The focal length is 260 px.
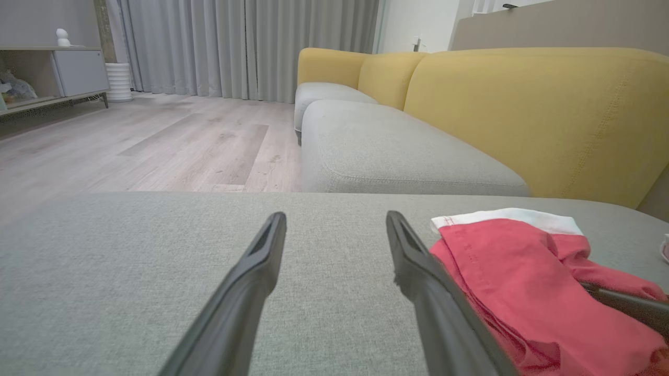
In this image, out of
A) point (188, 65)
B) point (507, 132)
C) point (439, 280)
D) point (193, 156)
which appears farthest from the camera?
point (188, 65)

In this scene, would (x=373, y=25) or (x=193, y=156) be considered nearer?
(x=193, y=156)

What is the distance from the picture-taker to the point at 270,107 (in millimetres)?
2971

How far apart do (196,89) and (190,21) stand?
29.34 inches

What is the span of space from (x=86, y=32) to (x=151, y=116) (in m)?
1.18

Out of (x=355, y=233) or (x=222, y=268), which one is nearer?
(x=222, y=268)

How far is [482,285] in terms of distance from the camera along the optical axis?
0.20m

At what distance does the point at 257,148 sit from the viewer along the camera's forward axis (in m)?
1.64

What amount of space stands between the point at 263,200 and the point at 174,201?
0.11 metres

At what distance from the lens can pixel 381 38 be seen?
293.0cm

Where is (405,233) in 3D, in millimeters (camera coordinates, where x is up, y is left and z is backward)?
(-12, -26, -92)

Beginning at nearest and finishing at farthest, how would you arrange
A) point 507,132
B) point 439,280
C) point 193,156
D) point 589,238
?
point 439,280 < point 589,238 < point 507,132 < point 193,156

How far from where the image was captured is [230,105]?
2835 mm

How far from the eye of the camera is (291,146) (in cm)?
173.4

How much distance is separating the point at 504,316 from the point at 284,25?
11.955 ft

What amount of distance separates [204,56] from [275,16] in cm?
98.4

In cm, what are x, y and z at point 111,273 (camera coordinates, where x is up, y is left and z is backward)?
(-6.1, 18.4, -20.3)

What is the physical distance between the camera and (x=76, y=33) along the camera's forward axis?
6.935 feet

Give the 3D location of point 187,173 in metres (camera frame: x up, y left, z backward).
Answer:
(0.125, 0.707, -1.220)

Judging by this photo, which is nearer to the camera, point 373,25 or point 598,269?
point 598,269

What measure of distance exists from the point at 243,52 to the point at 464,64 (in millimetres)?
2916

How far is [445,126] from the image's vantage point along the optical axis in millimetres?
1096

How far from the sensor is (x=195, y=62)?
3.05 metres
